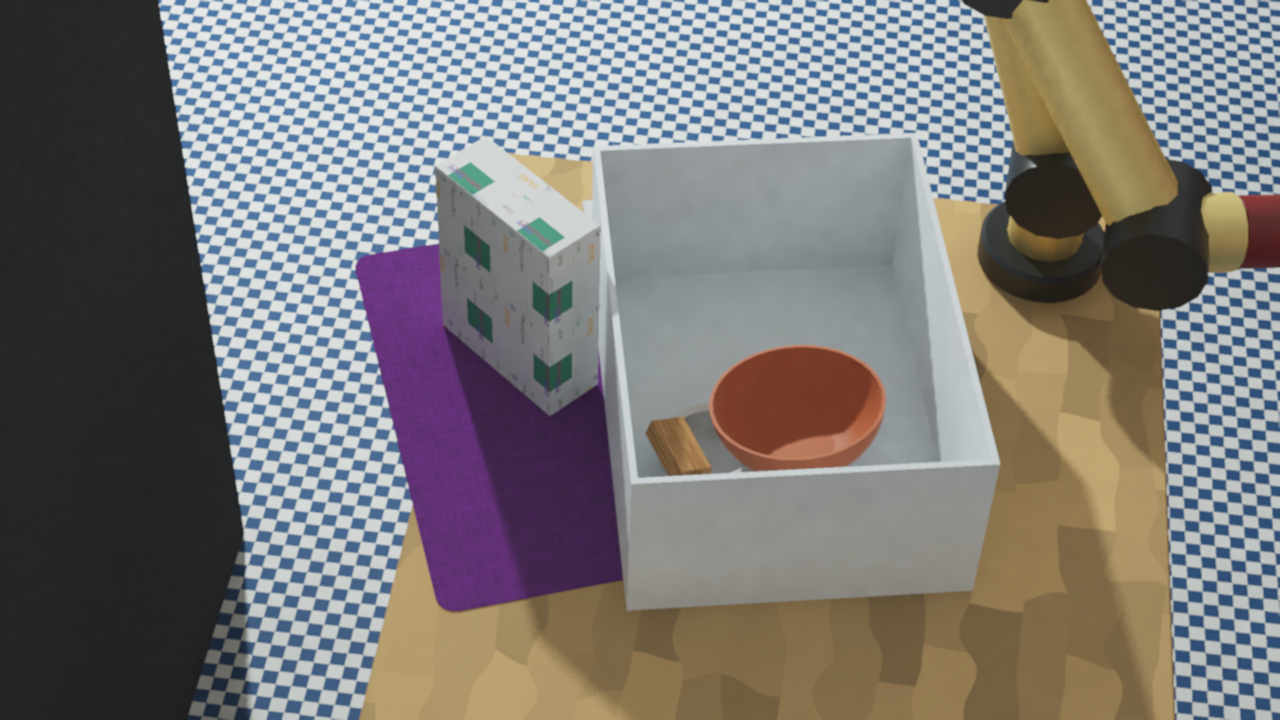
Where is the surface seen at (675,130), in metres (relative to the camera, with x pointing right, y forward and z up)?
(0.053, 3.446, 0.341)

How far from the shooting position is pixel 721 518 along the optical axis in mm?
1896

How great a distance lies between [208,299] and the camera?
3187mm

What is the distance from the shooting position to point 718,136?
11.284 ft

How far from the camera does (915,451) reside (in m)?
2.10

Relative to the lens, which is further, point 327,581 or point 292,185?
point 292,185

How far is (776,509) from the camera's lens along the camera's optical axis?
1.89m

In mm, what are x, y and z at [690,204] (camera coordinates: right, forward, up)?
(47, 2179, 146)

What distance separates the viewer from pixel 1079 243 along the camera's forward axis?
7.332 feet

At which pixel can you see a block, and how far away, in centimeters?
[677,447], 203.3 centimeters

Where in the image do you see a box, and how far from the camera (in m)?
(519, 274), 2.028 m

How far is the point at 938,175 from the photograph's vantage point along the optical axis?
3.39m

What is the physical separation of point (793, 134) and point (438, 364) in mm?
1391

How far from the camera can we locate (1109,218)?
2.06 meters

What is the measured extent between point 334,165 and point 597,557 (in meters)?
1.49

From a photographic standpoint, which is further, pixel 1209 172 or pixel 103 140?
pixel 1209 172

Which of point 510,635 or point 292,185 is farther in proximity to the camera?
point 292,185

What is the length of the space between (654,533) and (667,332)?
1.107 feet

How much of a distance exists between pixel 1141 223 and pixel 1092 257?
8.15 inches
